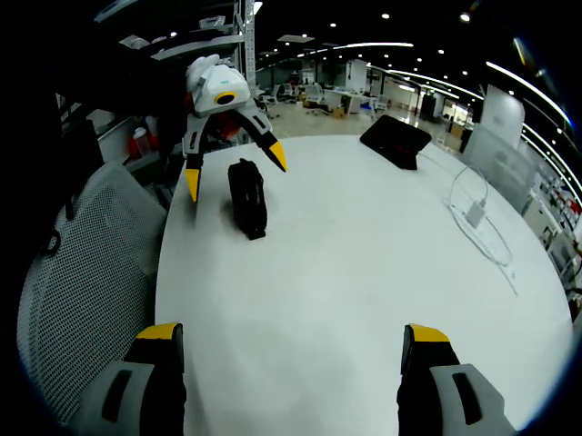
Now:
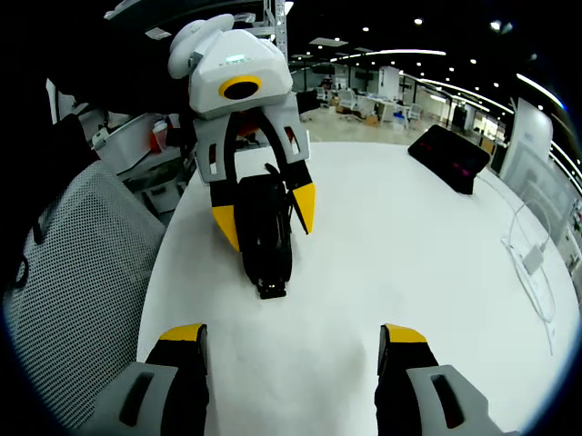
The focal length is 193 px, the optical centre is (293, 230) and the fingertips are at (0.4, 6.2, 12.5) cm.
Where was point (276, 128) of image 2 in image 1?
[248, 117]
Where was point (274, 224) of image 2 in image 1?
[255, 189]
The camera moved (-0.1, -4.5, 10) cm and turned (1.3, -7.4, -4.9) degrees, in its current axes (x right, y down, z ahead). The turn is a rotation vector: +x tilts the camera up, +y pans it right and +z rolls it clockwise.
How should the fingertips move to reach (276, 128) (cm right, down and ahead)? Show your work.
Same point in image 1: (248, 117)
Lens distortion: too large to triangulate
Depth by eye ~ 15.0 cm
Right of the camera ~ -1.4 cm
Down from the camera ~ -8.8 cm
Offset = (right, down, depth) - fingertips = (-1.4, -8.8, 15.0) - (0.4, 6.2, 12.5) = (-1.8, -15.0, 2.5) cm
Between the fingers? no
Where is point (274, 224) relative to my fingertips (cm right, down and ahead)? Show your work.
Same point in image 1: (255, 189)
Lens distortion: small
Corrected for the turn = (255, 189) rotated by (-1.3, 7.4, 4.9) degrees = (284, 192)
Disparity in y = 192 - 224 = -32 px
Pixels from centre = 192 - 230 = -38 px
Depth = (focal length * move down - pixels from centre * move ahead) / disparity = (193 * (-4.5) - (-38) * 10) / (-32) = (-868.5 - (-380)) / (-32) = -488.5 / (-32) = 15.3 cm
Right of the camera = (x - centre x) * depth / focal length = (274 - 293) * 15.3 / 193 = -1.5 cm
Down from the camera = (y - centre y) * depth / focal length = (224 - 230) * 15.3 / 193 = -0.5 cm
Offset = (right, down, depth) - fingertips = (-1.5, -0.5, 15.3) - (0.4, 6.2, 12.5) = (-1.9, -6.7, 2.8) cm
Between the fingers? no
